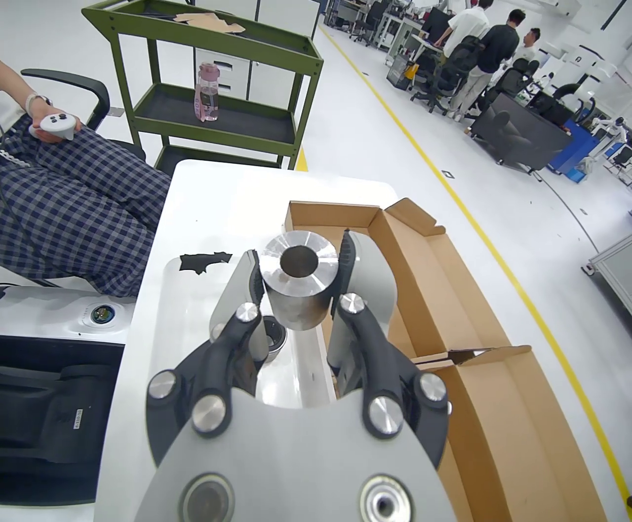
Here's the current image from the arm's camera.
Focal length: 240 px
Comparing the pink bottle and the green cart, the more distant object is the pink bottle.
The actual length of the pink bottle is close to 22.1 cm.
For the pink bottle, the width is 9.3 cm.
